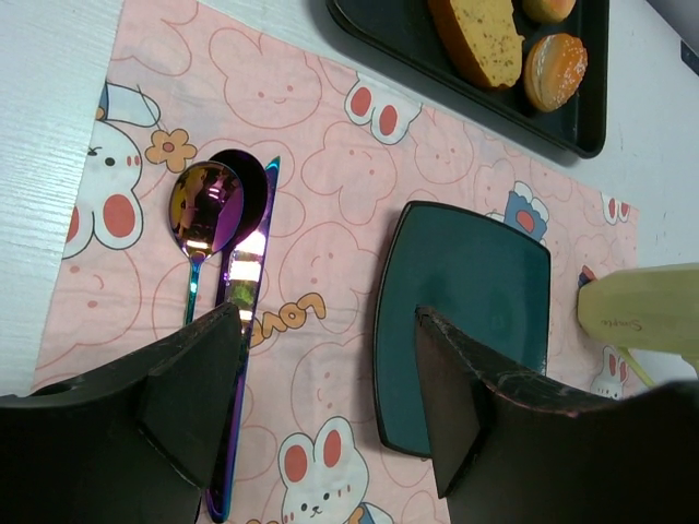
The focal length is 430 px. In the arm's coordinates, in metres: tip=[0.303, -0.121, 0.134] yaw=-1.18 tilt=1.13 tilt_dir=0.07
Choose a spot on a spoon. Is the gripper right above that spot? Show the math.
Spoon: at (208, 191)
Going straight down, the gripper lands at: (221, 319)
Offset right in the picture: about -0.019 m
Offset up in the picture: about 0.064 m
Picture right, in the arm's axes = (cos(yaw), sin(yaw)) = (cos(-1.18), sin(-1.18)) = (0.381, -0.925)
Picture up, in the arm's axes = (-sin(yaw), cos(yaw)) = (0.925, 0.381)
Move = offset right * picture right + offset up * picture up = -0.019 * (0.381, -0.925) + 0.064 * (0.925, 0.381) = (0.052, 0.042) m
Goal = tip + move = (0.303, -0.121) + (0.052, 0.042) = (0.355, -0.079) m
Distance to move = sqrt(0.052^2 + 0.042^2) = 0.067 m
Lined up (within 0.02 m)? 0.067 >= 0.02, so no
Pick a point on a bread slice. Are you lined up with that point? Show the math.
Bread slice: at (476, 30)
Going straight down, the gripper lands at: (221, 319)
Offset right in the picture: about 0.188 m
Offset up in the picture: about 0.236 m
Picture right, in the arm's axes = (cos(yaw), sin(yaw)) = (cos(-1.18), sin(-1.18)) = (0.381, -0.925)
Picture up, in the arm's axes = (-sin(yaw), cos(yaw)) = (0.925, 0.381)
Move = offset right * picture right + offset up * picture up = 0.188 * (0.381, -0.925) + 0.236 * (0.925, 0.381) = (0.290, -0.084) m
Goal = tip + move = (0.303, -0.121) + (0.290, -0.084) = (0.593, -0.205) m
Distance to move = sqrt(0.290^2 + (-0.084)^2) = 0.302 m
Lined up (within 0.02 m)? 0.302 >= 0.02, so no
